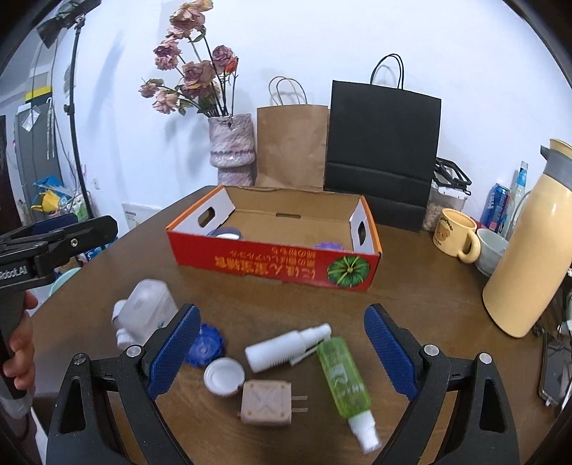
How far from the red box at (275,261) is the green spray bottle at (341,381)?
Options: 2.0 in | 7.1 in | 13.4 in | 3.7 in
7.1 in
How much distance separates the camera from the red box at (275,261)?
Options: 11.8 in | 19.6 in
11.8 in
Which is the closer of the two, the desk at (429,286) or the green spray bottle at (341,381)?
Options: the green spray bottle | the desk
the green spray bottle
Estimate how far from the lens the spot at pixel (214,367) is.
Options: 7.4 in | 11.8 in | 18.9 in
7.4 in
how far away is the desk at (429,286) from the spot at pixel (202,240)
Options: 60.5 in | 29.7 in | 14.5 in
14.5 in
If you stretched a string from the spot at pixel (405,112) straight to the spot at pixel (327,76), how long would it be?
Options: 6.5 in | 9.1 in | 12.8 in | 4.6 in
9.1 in
Let me check the distance from the spot at pixel (425,355) to the spot at pixel (324,340).
Options: 3.0 in | 6.3 in | 4.3 in | 9.1 in
6.3 in
Along the viewing direction, how far away is the spot at pixel (425,355)?
Options: 2.4 in | 3.4 in
2.4 in
